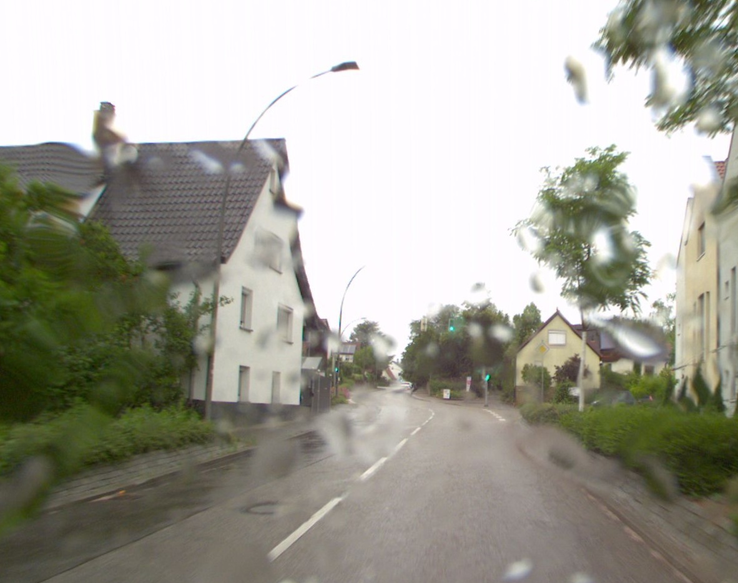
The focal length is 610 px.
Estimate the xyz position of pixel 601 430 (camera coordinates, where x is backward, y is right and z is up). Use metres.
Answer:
(-8.57, 3.54, -2.06)

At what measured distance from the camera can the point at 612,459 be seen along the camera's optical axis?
27.0 ft

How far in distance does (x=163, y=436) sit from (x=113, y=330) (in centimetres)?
411

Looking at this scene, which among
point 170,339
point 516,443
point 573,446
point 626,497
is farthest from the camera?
point 170,339

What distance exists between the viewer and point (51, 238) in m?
15.2

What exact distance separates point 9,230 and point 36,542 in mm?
7610

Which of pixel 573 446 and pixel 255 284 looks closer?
pixel 573 446

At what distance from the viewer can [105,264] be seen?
16.5 m

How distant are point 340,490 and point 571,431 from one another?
5066 millimetres

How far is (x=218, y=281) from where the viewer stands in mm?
17234

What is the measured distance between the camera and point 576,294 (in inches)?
618

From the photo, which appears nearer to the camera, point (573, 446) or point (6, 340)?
point (573, 446)

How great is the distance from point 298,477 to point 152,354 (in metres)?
6.80

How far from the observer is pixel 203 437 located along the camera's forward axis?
41.4 feet

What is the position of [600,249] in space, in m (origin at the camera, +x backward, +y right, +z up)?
(-13.91, 5.50, 0.97)

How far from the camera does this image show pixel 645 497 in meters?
6.15

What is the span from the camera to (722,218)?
7161 mm

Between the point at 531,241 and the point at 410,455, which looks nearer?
the point at 410,455

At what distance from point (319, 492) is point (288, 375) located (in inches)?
563

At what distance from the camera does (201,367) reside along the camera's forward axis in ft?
55.6

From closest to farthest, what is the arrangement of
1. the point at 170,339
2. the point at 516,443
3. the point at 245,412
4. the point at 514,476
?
1. the point at 514,476
2. the point at 516,443
3. the point at 170,339
4. the point at 245,412

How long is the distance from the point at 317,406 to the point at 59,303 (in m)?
15.2

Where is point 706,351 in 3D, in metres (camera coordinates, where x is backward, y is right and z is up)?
(-20.71, 12.52, -2.11)
